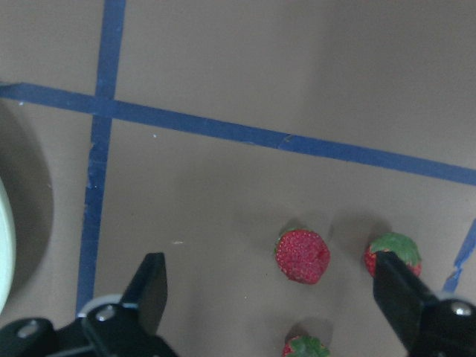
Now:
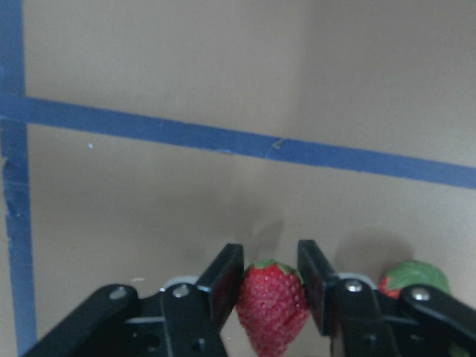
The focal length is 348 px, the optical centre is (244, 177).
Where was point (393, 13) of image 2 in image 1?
[368, 48]
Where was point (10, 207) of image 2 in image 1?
[90, 180]
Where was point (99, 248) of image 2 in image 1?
[152, 215]
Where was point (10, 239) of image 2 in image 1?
[86, 205]
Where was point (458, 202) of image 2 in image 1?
[422, 188]
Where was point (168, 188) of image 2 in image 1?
[207, 169]
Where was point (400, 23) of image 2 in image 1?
[373, 55]
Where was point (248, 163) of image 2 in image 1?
[265, 152]
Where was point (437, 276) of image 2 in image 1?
[408, 241]
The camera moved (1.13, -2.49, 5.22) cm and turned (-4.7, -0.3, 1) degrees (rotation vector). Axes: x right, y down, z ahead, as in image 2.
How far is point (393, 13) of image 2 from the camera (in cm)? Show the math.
Same point in image 1: (368, 48)
Lens distortion: small
Corrected for the turn = (368, 48) rotated by (4.7, 0.3, -1) degrees = (372, 12)
Parallax in x = 372 − 393 = -21 px
Pixels from centre = 372 − 244 = 128 px
Depth = (focal length × move right − pixels from centre × move ahead) / parallax = (348 × 1.13 − 128 × 5.22) / (-21) = (393.24 − 668.16) / (-21) = -274.92 / (-21) = 13.1 cm
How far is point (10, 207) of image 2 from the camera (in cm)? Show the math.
Same point in image 1: (90, 180)
Lens distortion: small
Corrected for the turn = (90, 180) rotated by (4.7, 0.3, -1) degrees = (92, 154)
Parallax in x = 92 − 10 = 82 px
Pixels from centre = 92 − 244 = -152 px
Depth = (focal length × move right − pixels from centre × move ahead) / parallax = (348 × 1.13 − (-152) × 5.22) / 82 = (393.24 − (-793.44)) / 82 = 1186.68 / 82 = 14.5 cm
